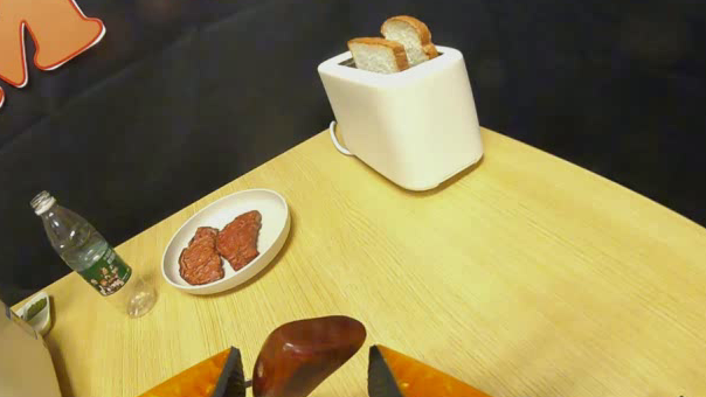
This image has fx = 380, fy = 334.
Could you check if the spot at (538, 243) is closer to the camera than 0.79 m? yep
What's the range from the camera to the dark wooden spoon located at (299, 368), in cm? Depth: 10.3 cm.
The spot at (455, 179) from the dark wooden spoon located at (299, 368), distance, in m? Straight line: 0.376 m.
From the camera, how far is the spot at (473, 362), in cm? That's 24.5 cm.
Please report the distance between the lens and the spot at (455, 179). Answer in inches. It's roughly 17.4 in from the lens.
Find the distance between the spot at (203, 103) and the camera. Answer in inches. 25.7 in from the camera.
